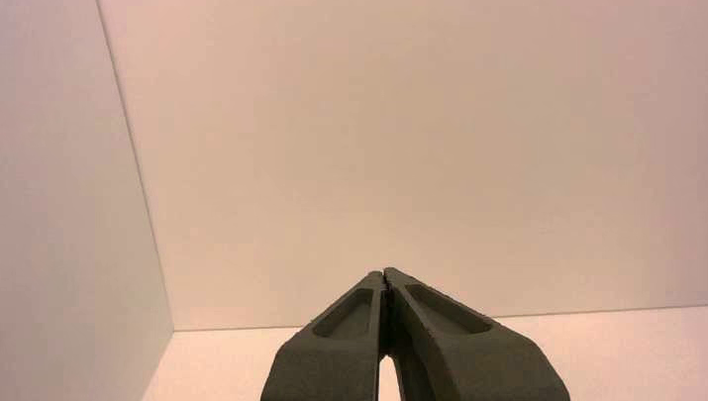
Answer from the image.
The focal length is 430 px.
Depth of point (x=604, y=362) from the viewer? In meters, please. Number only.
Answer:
0.539
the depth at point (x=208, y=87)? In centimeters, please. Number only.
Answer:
49.4
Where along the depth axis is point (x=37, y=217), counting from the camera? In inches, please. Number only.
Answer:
15.1
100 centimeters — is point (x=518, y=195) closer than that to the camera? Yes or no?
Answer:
Yes.
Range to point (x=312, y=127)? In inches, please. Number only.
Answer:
20.0
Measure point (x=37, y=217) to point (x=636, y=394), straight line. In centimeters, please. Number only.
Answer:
66.0
